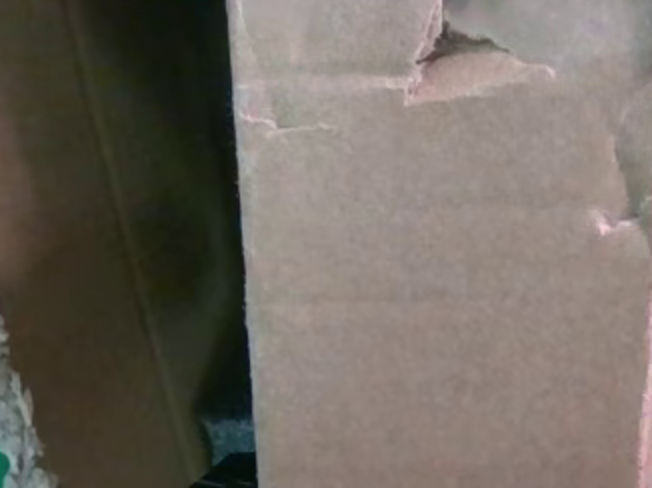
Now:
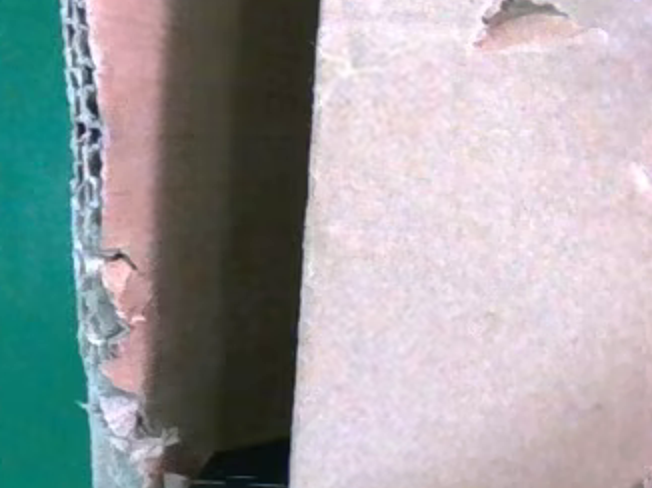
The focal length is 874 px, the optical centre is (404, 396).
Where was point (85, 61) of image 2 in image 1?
out of view
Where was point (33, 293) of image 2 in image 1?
out of view
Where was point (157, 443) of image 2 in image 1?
out of view
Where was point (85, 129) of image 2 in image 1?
out of view
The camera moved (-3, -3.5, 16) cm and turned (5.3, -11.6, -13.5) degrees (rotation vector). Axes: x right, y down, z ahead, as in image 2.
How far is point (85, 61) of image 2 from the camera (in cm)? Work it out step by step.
In image 1: out of view, so can't triangulate
Depth by eye ~ 11.8 cm
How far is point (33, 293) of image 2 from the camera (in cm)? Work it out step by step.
In image 1: out of view, so can't triangulate
Depth by eye ~ 41.5 cm
